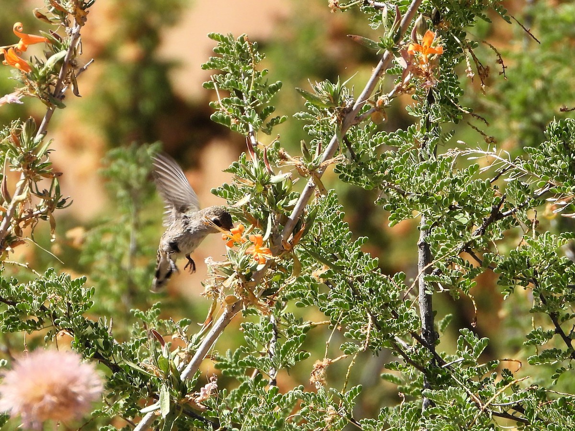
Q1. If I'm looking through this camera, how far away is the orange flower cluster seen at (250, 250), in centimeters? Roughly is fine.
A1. It's 57 centimeters away.

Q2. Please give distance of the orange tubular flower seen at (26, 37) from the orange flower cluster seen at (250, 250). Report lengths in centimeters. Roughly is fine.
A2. 20 centimeters

